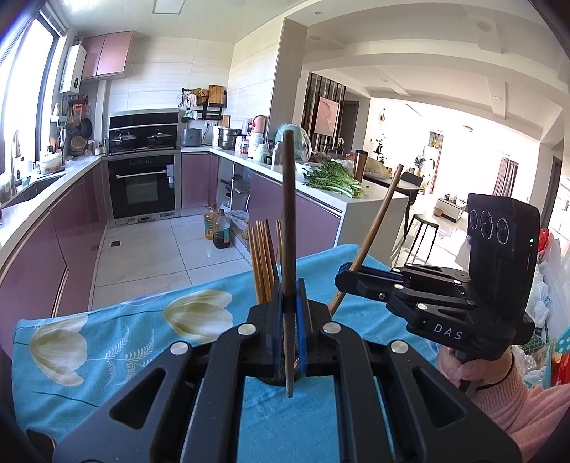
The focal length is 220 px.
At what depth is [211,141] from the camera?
255.3cm

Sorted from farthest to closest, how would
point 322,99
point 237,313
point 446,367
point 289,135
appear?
point 322,99
point 237,313
point 446,367
point 289,135

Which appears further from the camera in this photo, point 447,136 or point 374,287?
point 447,136

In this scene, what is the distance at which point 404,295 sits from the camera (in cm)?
12.6

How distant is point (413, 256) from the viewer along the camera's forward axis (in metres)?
2.628

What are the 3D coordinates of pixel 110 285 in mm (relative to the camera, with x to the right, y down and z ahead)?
(-1277, 405, 1168)

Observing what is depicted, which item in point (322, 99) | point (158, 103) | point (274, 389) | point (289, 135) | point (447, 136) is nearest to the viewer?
point (289, 135)

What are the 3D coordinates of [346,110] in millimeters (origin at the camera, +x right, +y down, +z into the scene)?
(1277, -2562, 4096)

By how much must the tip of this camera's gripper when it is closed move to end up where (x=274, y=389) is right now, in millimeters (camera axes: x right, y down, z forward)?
(-18, 187, 116)

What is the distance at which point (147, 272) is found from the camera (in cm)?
140.5

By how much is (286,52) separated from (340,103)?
254.2cm

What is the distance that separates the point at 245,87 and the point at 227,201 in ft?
4.324

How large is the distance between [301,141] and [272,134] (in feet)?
0.940

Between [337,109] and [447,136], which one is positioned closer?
[337,109]

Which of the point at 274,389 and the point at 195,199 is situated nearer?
the point at 274,389

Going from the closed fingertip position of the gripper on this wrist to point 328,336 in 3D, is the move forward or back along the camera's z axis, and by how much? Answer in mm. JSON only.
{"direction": "back", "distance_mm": 57}

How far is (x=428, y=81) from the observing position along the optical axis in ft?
7.744

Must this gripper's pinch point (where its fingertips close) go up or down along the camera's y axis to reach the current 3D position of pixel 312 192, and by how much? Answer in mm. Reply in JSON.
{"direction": "up", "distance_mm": 198}

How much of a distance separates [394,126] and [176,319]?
5.749 meters

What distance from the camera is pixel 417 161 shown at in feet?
17.001

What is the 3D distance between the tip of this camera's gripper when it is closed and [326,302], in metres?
0.325

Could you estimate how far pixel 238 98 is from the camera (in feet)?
7.230

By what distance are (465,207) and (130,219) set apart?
6.065 m

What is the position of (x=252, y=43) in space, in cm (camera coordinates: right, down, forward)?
(-39.8, -210.5, 178.1)

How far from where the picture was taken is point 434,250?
9.546 feet

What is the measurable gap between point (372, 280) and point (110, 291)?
5.472 ft

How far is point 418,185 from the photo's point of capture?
237.8 centimetres
